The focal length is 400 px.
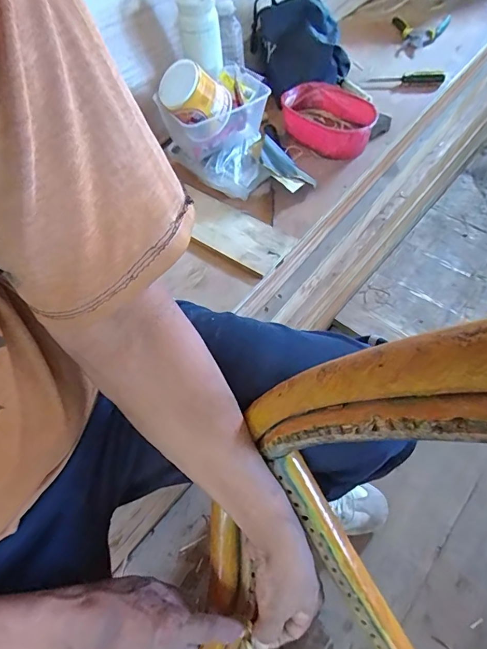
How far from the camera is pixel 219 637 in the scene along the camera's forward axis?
0.318m

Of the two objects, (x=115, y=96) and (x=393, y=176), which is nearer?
(x=115, y=96)

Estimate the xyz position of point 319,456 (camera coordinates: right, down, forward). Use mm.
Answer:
(71, 125, 368)

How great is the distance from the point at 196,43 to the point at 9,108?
668mm

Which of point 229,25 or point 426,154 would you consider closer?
point 229,25

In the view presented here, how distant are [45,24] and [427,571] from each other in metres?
0.800

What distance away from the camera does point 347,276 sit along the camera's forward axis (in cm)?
81.7

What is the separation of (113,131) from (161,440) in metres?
0.209

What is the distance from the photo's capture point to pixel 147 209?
235 mm

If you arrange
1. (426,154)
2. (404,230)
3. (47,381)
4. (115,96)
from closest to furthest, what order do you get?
(115,96) < (47,381) < (426,154) < (404,230)

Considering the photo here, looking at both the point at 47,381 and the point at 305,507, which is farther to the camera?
the point at 305,507

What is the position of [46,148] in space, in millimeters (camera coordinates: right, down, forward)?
(-88, -79, 183)

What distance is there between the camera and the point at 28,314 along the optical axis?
28.3cm

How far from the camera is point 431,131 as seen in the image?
91.0cm

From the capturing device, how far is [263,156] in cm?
67.8

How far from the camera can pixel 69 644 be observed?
10.95 inches

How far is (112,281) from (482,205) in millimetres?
1231

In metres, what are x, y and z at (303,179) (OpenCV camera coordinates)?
(0.102, -0.245, 0.683)

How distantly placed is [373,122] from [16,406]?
0.720 meters

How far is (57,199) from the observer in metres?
0.197

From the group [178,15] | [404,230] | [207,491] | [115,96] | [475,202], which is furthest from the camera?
[475,202]

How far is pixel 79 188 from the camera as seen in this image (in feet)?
0.658

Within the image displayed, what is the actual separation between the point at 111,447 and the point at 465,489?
2.094ft
